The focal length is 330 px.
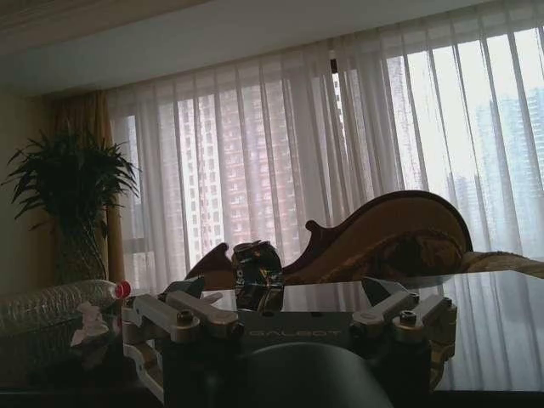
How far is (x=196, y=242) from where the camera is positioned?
266.8 cm

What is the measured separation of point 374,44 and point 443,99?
2.151 feet

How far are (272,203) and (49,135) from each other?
2.013 metres

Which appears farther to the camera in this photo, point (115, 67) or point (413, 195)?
point (115, 67)

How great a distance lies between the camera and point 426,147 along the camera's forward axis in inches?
92.47

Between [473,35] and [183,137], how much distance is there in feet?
7.508

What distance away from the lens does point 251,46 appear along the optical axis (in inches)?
93.24

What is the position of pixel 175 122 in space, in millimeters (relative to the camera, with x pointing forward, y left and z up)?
(2792, 777, 702)

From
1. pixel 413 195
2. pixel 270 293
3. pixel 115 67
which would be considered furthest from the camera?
pixel 115 67

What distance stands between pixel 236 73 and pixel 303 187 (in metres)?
1.087

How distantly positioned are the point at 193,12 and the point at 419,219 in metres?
1.699

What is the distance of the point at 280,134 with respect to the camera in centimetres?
257.5

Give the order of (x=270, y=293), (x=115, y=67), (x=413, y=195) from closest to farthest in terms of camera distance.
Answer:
(x=270, y=293)
(x=413, y=195)
(x=115, y=67)

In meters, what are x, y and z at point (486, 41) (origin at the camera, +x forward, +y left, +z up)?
(2.289, -1.520, 1.148)

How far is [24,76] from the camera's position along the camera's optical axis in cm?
240.4

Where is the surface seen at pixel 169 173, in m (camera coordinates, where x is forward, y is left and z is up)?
(2.772, 0.820, 0.270)

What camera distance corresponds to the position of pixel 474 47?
7.572ft

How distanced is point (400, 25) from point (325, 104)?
2.618ft

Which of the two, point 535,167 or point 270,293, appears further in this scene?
point 535,167

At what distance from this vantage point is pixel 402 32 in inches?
96.06

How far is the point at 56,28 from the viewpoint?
202.8 cm

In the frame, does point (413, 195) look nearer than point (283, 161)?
Yes

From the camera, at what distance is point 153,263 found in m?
2.751
